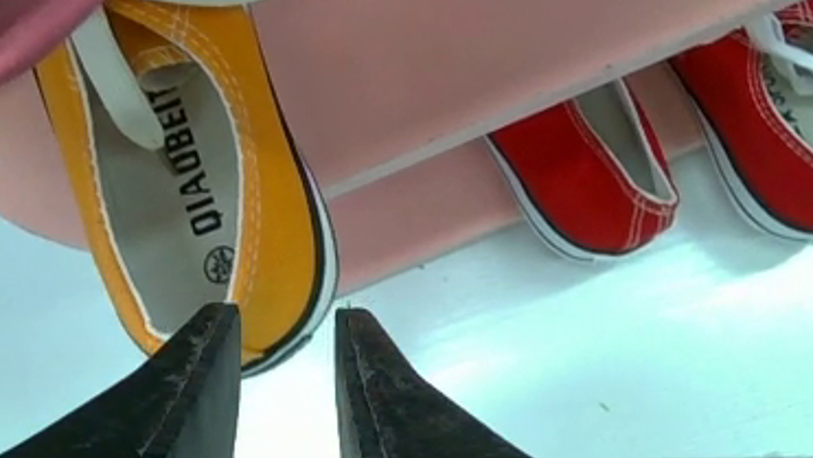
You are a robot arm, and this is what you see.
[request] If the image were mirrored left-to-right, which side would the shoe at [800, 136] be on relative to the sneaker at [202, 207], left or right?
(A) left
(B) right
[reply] (A) left
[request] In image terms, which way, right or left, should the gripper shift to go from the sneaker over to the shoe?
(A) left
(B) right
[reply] (B) right
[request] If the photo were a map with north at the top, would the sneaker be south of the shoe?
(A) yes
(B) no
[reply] (A) yes
